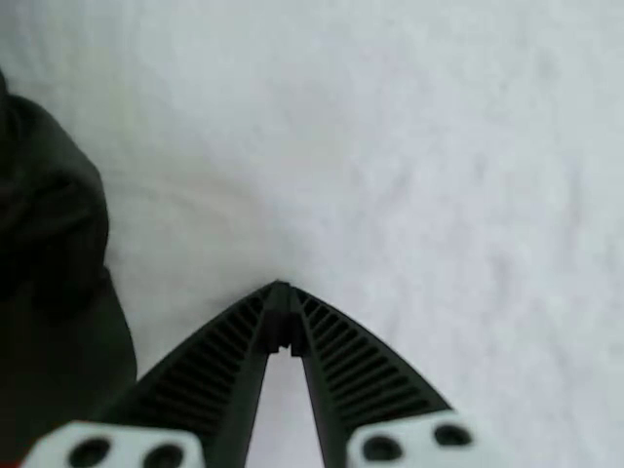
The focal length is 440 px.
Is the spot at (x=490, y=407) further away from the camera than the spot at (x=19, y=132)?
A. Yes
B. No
A
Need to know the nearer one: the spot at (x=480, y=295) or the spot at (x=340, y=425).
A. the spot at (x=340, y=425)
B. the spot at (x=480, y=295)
A
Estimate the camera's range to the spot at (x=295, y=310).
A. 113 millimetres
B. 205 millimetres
A
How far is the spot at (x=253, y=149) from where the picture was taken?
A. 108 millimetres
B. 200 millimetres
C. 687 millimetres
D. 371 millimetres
A
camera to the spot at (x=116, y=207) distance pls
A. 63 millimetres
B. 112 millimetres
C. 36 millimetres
B
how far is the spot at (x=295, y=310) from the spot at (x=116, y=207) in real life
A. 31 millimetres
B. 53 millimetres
B
